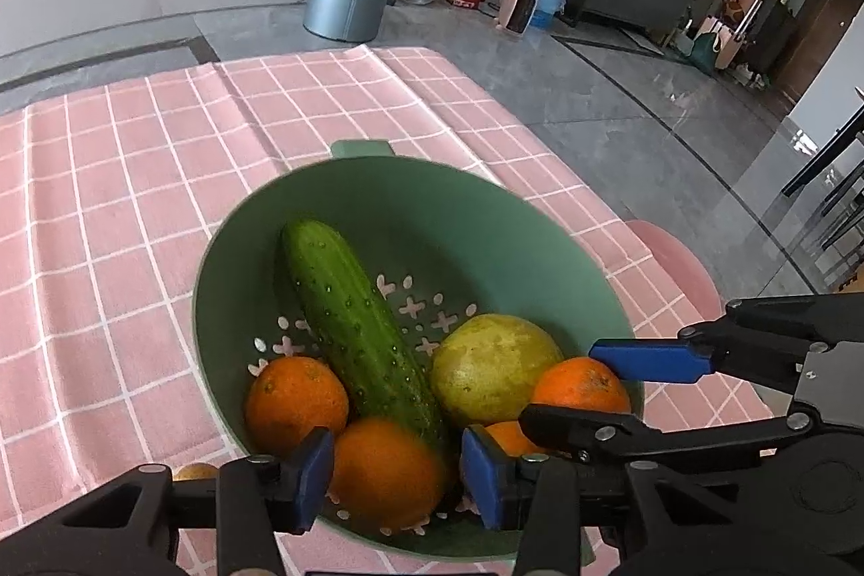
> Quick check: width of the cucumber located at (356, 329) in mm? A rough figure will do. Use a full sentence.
The real width of the cucumber located at (356, 329) is roughly 34 millimetres.
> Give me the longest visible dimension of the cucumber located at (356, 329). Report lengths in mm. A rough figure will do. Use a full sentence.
In the real world, the longest dimension of the cucumber located at (356, 329) is about 105 millimetres.
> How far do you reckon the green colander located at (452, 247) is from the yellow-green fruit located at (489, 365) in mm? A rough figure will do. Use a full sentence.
The vector from the green colander located at (452, 247) to the yellow-green fruit located at (489, 365) has a length of 89 millimetres.
